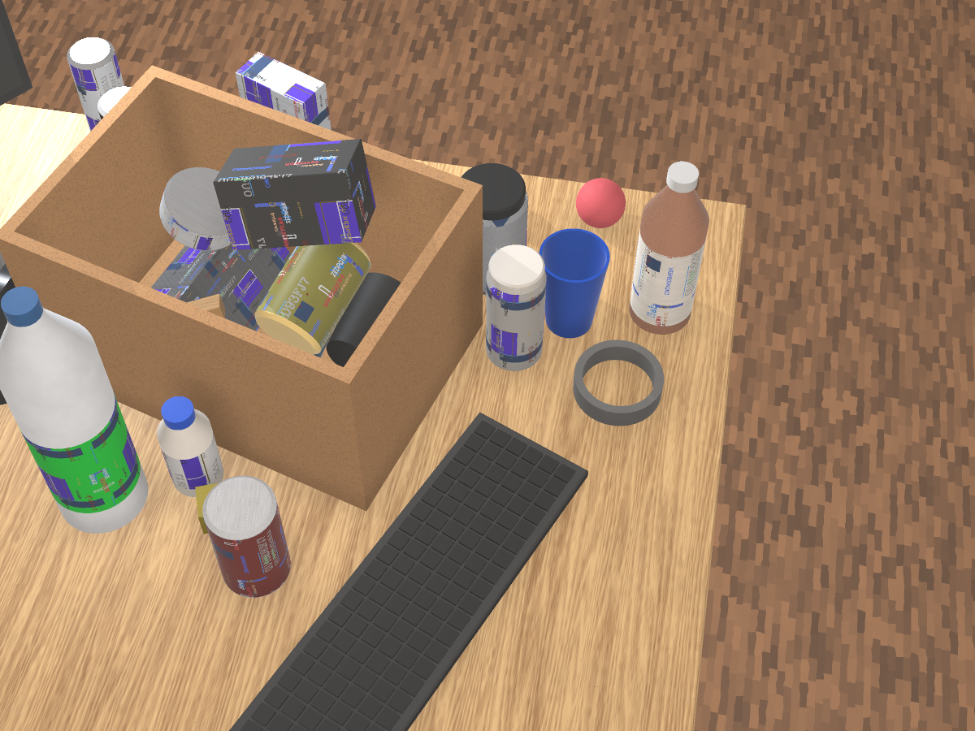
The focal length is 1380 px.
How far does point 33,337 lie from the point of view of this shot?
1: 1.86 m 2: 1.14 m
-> 2: 1.14 m
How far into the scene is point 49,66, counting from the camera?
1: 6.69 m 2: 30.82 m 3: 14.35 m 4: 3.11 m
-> 4: 3.11 m
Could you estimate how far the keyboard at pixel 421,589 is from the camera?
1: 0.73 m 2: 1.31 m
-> 2: 1.31 m
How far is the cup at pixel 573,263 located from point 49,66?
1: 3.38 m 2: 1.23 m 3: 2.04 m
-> 3: 2.04 m
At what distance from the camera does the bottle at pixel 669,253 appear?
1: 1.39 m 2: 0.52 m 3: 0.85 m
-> 1: 1.39 m
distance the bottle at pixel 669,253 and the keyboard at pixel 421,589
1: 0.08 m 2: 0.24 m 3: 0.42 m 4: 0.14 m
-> 3: 0.42 m
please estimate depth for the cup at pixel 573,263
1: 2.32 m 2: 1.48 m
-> 2: 1.48 m
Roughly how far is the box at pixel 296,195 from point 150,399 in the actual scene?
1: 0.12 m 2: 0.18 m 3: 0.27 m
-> 3: 0.27 m
